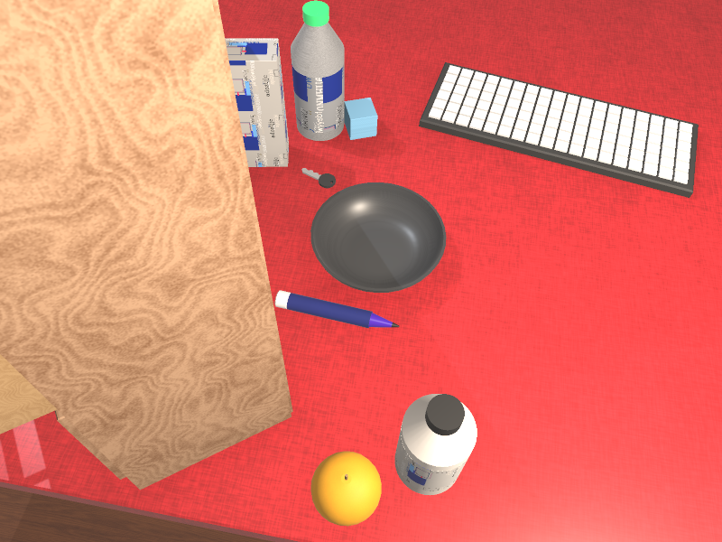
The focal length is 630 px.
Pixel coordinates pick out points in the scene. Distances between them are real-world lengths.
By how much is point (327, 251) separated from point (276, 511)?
0.935 ft

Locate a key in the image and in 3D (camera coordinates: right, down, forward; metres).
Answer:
(321, 179), at (-0.050, -0.116, 0.794)

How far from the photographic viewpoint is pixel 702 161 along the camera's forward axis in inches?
32.76

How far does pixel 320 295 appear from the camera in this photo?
27.67 inches

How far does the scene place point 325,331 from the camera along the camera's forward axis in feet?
2.226

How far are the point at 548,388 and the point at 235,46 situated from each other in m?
0.495

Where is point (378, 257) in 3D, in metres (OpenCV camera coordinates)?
(0.020, -0.015, 0.728)

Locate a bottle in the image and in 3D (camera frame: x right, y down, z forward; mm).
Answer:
(318, 75), at (-51, -233, 747)

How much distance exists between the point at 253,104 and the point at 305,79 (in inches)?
3.05

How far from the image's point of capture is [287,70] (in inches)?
35.96

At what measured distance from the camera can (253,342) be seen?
1.547ft

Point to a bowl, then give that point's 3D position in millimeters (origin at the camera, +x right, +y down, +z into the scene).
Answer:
(378, 237), at (21, -40, 745)

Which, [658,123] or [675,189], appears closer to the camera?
[675,189]

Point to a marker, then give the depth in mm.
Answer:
[330,310], 672 mm

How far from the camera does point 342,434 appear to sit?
616 millimetres

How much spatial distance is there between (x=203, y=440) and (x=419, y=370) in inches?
8.94

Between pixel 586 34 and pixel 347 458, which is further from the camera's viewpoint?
pixel 586 34

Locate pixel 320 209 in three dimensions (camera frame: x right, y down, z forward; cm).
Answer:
(-4.6, -7.1, 72.4)

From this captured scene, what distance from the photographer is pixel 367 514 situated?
54.0 centimetres

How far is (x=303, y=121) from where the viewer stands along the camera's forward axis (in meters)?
0.816

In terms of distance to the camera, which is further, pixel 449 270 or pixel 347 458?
pixel 449 270
